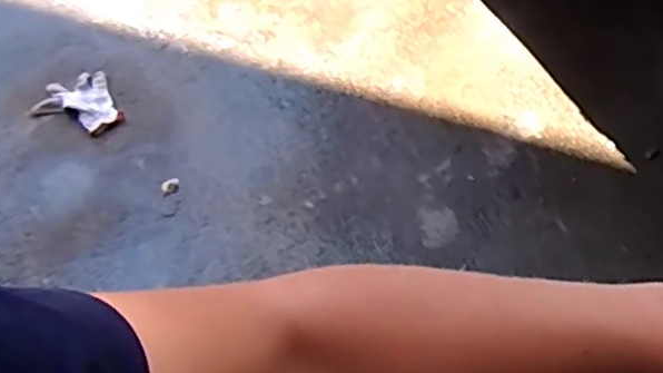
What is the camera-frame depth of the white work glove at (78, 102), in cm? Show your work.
Opposite edges: (29, 114), (123, 114)
Real span parallel to the image plane ≈ 16.8 cm
Apparent span = 123 - 29 = 94 px
Focal length ≈ 700 px
Distance from the camera = focal length · real span / apparent span = 700 · 16.8 / 94 = 125.1 cm
